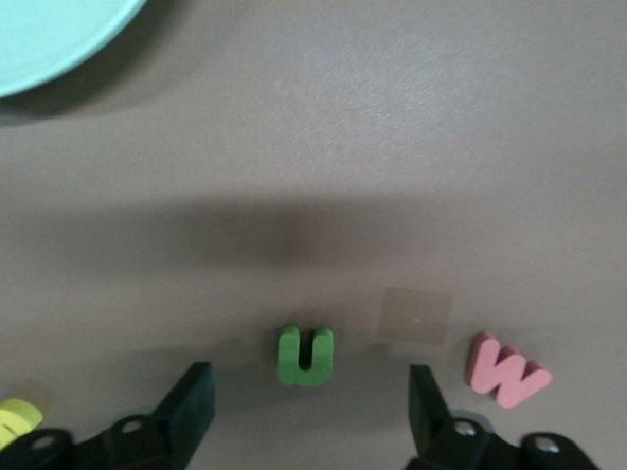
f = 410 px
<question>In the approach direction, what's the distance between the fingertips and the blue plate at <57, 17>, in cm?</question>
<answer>1.0 cm.</answer>
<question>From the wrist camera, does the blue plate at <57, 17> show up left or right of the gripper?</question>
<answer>Left.</answer>
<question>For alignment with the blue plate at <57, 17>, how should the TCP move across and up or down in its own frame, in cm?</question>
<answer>9.9 cm to the left and 14.2 cm up.</answer>
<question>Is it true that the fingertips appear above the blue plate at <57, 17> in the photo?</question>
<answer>No.</answer>
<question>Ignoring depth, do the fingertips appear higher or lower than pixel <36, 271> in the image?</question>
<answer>Lower.</answer>
